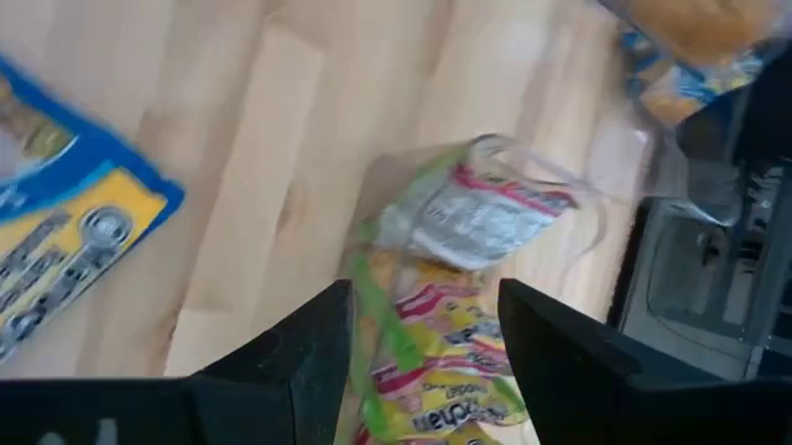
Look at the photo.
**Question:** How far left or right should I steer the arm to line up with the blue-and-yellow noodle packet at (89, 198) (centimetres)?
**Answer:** From here, 17.0cm to the left.

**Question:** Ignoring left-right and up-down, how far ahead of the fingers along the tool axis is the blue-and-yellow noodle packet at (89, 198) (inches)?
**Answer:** 4.1in in the pointing direction.

